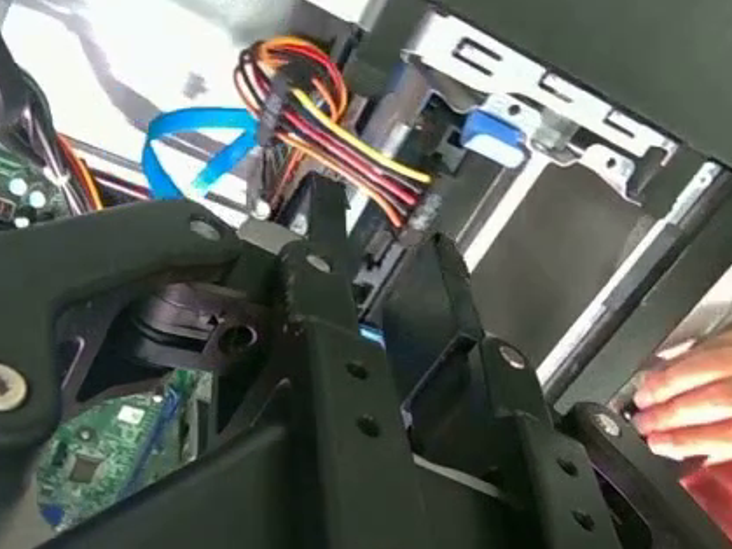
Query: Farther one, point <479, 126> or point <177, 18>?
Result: point <177, 18>
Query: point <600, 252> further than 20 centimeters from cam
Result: yes
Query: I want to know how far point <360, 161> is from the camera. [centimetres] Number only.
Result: 19.1
